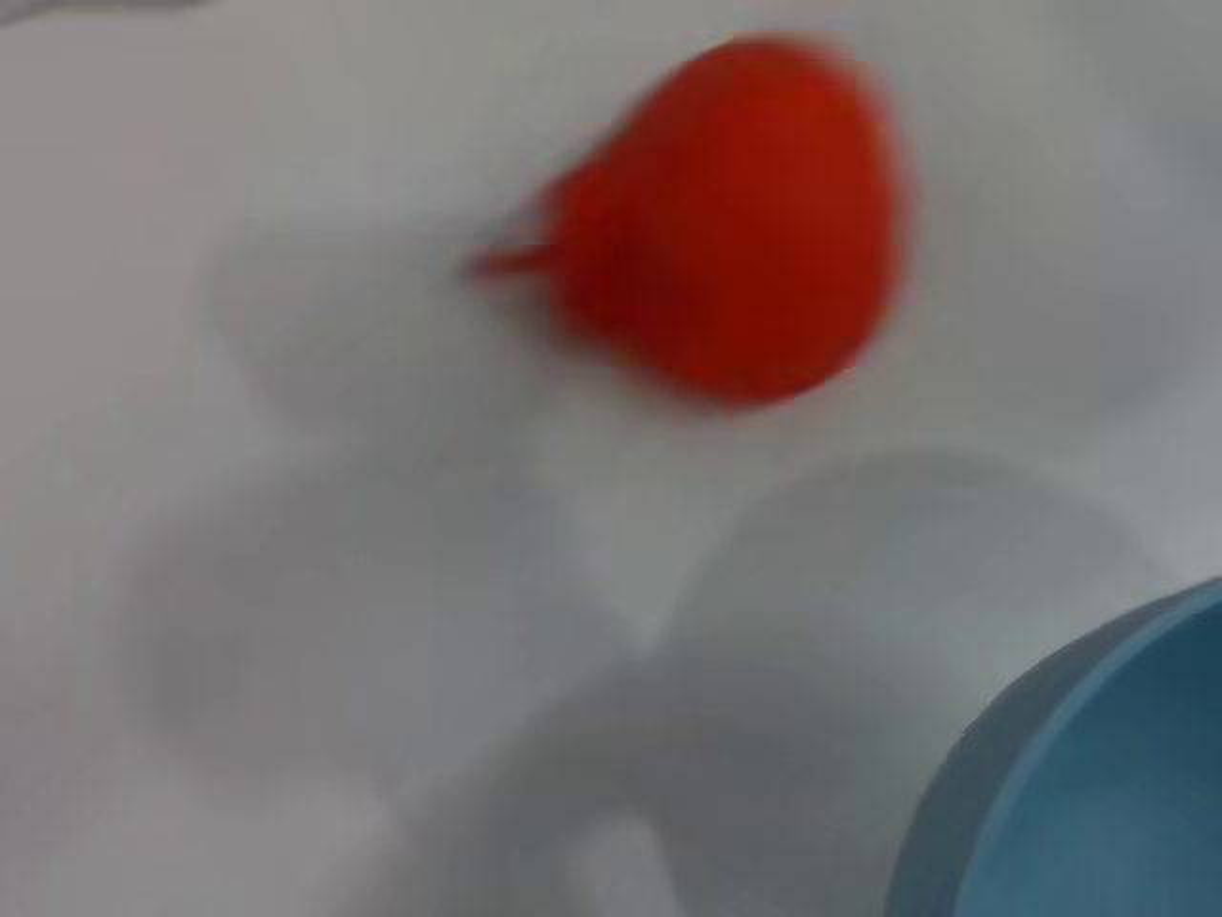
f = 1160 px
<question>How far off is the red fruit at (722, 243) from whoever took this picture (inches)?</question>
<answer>10.2 in</answer>
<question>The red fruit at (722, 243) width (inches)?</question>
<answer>3.1 in</answer>
